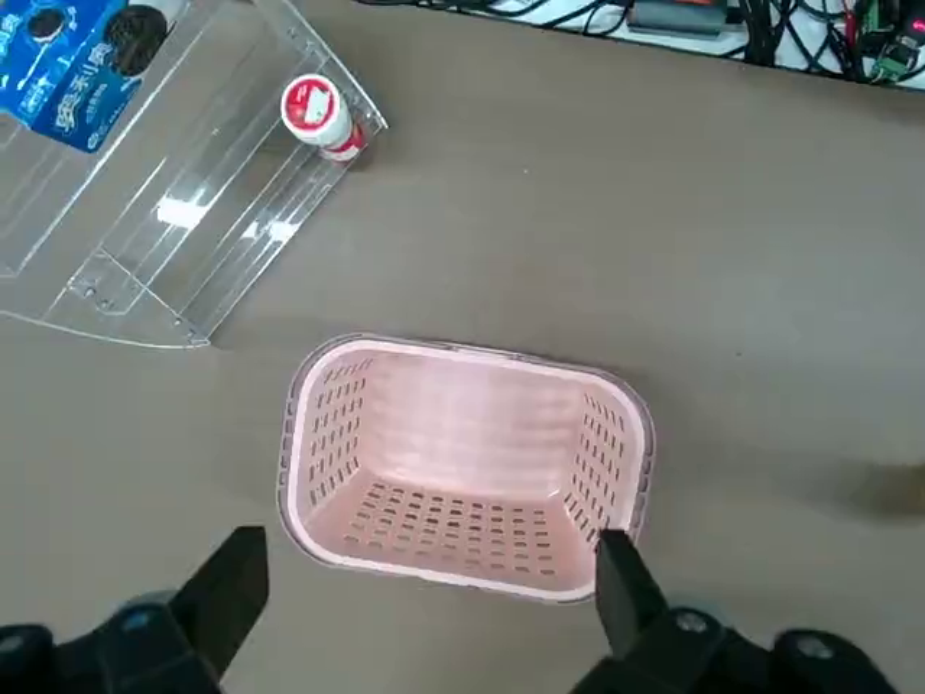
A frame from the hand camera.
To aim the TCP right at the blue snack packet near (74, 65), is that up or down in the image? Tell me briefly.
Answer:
Move up in the image.
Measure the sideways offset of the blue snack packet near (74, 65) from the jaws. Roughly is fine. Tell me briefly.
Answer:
Approximately 25 cm left.
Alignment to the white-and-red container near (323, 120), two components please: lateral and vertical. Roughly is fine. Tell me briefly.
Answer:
Shift 12 cm left and 21 cm up.
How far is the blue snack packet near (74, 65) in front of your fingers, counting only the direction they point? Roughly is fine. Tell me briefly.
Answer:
I'd say 22 cm.
